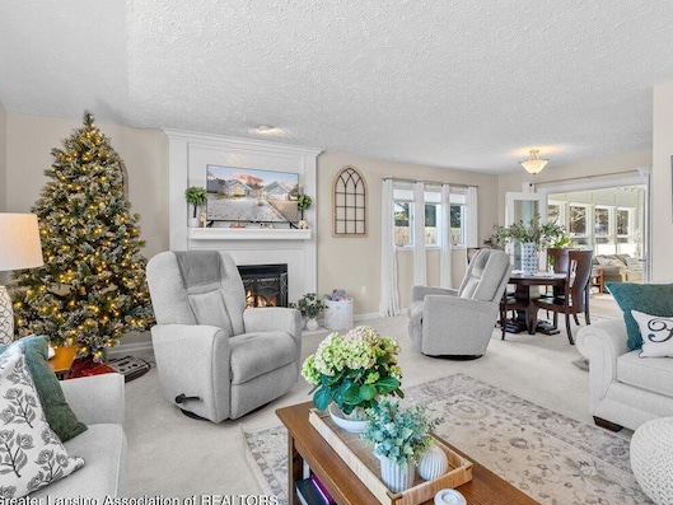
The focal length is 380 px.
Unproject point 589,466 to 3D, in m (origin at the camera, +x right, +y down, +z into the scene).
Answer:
(1.26, 1.06, 1.79)

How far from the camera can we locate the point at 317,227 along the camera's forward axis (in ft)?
16.5

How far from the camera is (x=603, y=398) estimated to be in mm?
2139

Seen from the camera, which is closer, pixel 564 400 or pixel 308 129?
pixel 564 400

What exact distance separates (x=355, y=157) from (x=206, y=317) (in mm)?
3308

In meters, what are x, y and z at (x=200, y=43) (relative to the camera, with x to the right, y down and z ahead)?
(-0.82, -1.27, 2.35)

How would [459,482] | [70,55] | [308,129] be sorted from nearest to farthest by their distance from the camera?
[459,482]
[70,55]
[308,129]

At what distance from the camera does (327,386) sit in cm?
132

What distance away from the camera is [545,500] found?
1.58m

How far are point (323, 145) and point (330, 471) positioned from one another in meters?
4.10

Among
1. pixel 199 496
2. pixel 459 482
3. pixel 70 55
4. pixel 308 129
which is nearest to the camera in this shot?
pixel 459 482

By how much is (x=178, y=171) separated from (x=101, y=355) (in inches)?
79.1

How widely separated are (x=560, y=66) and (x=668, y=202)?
1389mm

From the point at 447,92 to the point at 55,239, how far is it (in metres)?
3.28

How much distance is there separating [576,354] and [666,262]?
1.23 metres

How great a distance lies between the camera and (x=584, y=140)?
430cm

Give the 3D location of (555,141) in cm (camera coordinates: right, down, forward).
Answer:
(264, -133, 437)

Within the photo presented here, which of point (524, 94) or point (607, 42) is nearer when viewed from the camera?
point (607, 42)

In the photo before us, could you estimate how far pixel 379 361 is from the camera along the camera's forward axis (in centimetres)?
132

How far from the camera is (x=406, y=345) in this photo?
3994 millimetres

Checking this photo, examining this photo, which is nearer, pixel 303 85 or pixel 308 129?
pixel 303 85

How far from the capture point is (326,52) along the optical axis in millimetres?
2413

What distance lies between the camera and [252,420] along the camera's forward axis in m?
2.43
